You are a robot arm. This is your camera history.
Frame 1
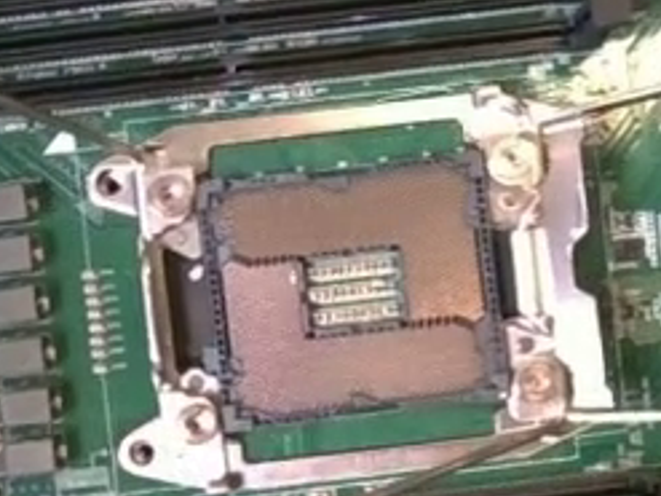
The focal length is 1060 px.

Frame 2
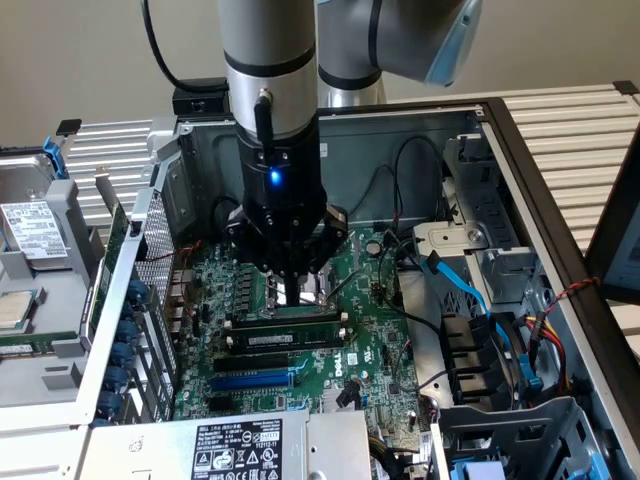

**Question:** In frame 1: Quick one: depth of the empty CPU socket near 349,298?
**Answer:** It's about 21.8 centimeters away.

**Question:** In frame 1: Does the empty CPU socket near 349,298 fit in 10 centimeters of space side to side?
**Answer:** yep

